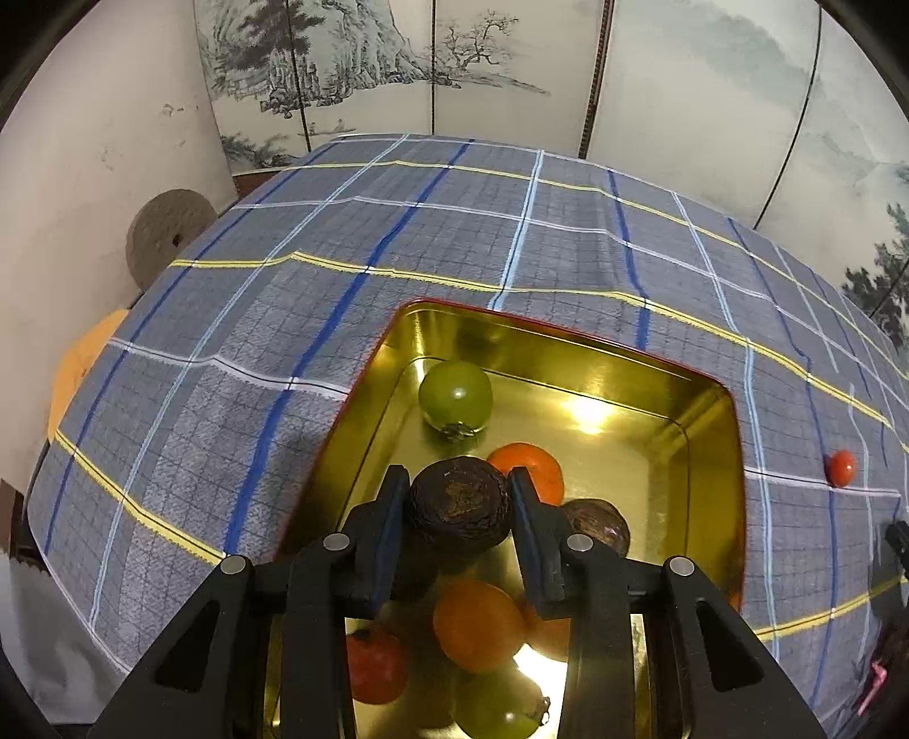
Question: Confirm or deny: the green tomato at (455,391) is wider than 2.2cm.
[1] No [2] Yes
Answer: 2

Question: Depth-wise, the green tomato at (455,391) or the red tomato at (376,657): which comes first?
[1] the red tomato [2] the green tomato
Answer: 1

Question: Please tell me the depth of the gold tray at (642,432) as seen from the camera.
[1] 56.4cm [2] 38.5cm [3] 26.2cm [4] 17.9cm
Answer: 4

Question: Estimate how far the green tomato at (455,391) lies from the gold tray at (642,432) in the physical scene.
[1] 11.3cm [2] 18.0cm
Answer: 1

